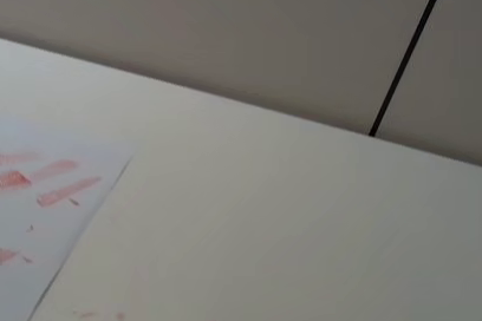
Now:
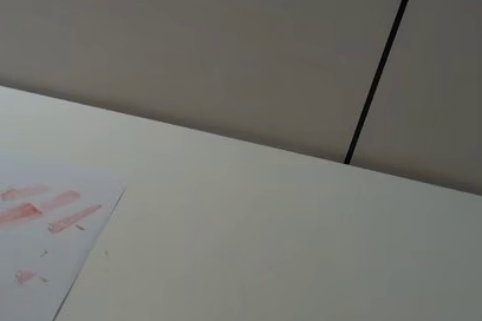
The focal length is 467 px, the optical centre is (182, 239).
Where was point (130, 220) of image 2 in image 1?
[131, 193]
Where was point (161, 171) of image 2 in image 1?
[168, 140]
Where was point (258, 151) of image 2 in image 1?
[279, 122]
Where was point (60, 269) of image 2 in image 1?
[47, 247]
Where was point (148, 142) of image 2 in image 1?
[155, 106]
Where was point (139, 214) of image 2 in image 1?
[142, 187]
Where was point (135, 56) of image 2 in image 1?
[144, 7]
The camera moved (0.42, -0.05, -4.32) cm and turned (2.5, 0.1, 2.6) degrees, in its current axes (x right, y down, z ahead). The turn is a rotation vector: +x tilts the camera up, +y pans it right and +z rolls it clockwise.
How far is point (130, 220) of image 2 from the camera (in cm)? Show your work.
Same point in image 1: (131, 193)
Lens distortion: small
With the camera's turn undone = (131, 193) rotated by (-2.5, -0.1, -2.6) degrees = (129, 216)
Shift in y = 216 - 220 = -4 px, too small to triangulate
Depth ≈ 33.1 cm
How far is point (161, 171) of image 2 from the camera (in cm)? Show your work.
Same point in image 1: (168, 140)
Lens distortion: small
With the camera's turn undone = (168, 140) rotated by (-2.5, -0.1, -2.6) degrees = (163, 162)
Shift in y = 162 - 171 = -9 px, too small to triangulate
Depth ≈ 37.0 cm
